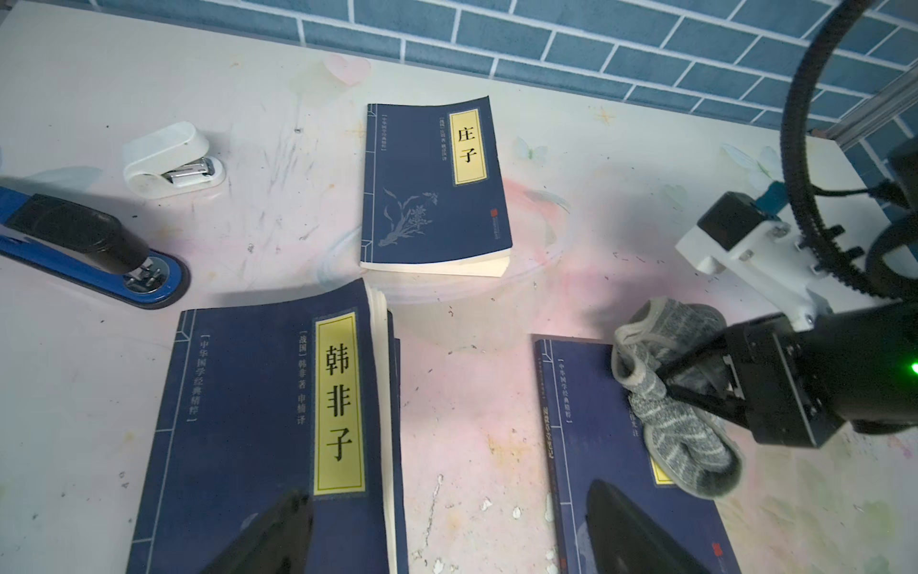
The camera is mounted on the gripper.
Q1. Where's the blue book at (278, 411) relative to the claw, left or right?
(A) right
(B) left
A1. B

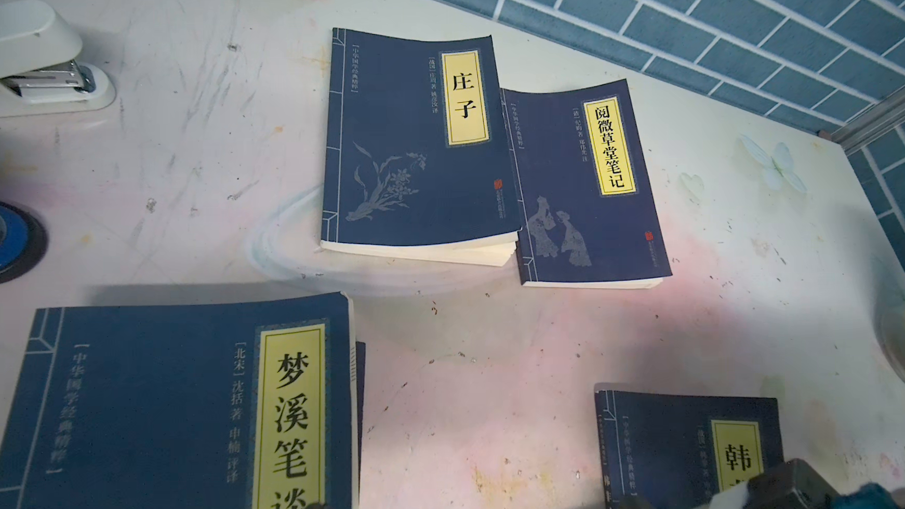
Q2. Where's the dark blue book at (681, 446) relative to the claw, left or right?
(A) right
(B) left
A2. A

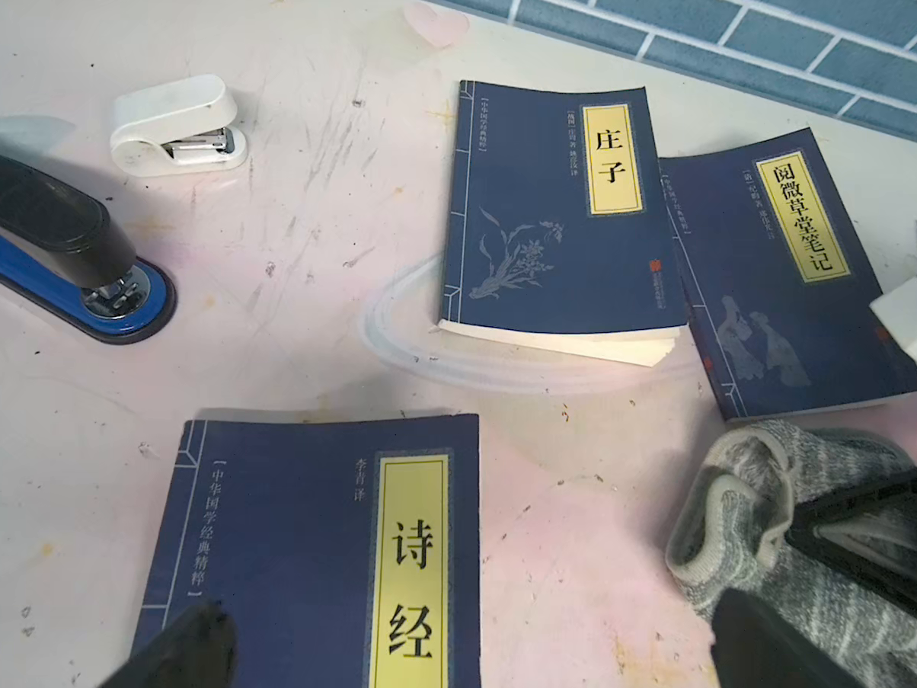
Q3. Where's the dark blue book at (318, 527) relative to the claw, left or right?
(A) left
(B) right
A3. A

